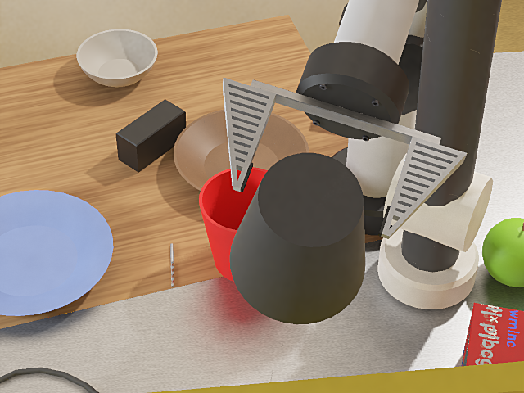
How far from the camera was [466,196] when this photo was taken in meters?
1.04

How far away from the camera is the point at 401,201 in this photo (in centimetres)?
72.4

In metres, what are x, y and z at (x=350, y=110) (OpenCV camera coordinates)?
(0.057, -0.054, 0.749)

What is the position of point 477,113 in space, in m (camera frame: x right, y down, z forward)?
(0.177, -0.068, 0.967)

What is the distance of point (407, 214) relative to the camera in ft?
2.36

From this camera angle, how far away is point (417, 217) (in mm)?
1057

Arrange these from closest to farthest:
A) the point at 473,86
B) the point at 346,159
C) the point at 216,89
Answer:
1. the point at 473,86
2. the point at 346,159
3. the point at 216,89

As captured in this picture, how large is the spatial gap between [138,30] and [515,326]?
36.11 inches

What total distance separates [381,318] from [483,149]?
0.27 m

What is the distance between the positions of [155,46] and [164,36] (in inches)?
16.57

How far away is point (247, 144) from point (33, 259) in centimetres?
48.3

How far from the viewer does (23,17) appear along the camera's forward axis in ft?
5.64

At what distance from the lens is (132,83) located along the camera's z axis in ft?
4.37

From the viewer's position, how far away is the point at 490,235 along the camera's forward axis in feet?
3.70

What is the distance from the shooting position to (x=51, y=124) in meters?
1.30

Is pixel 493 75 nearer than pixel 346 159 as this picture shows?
No

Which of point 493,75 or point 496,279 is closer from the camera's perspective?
point 496,279
